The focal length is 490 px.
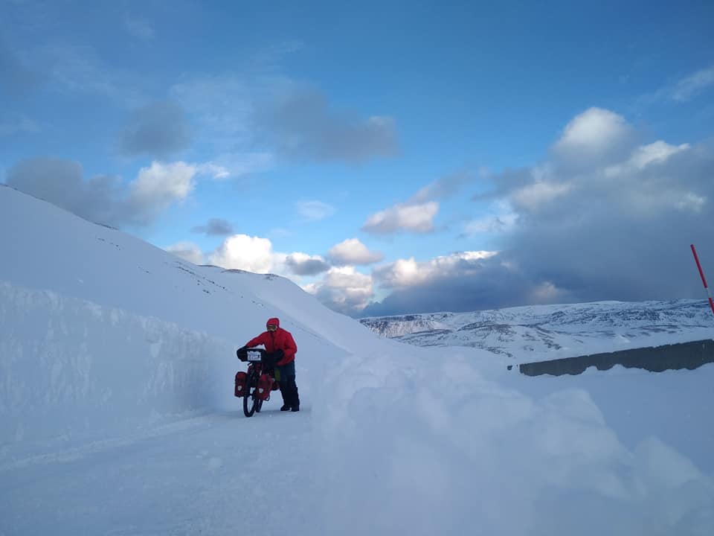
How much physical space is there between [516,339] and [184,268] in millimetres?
50847

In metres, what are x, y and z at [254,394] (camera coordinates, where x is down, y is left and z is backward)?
(2.07, 1.67, -7.95)

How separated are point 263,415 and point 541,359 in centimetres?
486

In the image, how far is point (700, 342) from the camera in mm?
5387

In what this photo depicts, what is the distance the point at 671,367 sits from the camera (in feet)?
19.0

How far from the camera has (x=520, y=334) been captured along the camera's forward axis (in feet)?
219

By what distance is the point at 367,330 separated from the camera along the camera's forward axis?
1469 inches

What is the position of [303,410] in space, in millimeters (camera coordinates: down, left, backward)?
(2448, 914, -8383)

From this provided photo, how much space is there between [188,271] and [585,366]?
18.1 meters

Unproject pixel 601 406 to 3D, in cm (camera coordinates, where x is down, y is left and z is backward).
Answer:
(126, -222, -444)

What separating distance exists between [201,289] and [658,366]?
14.4 meters

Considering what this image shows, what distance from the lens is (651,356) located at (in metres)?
6.02

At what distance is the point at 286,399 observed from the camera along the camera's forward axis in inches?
333

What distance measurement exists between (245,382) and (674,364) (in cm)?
602

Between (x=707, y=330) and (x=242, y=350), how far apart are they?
6.77m

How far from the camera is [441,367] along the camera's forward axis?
212cm

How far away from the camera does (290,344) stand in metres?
8.61

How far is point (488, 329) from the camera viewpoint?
7150cm
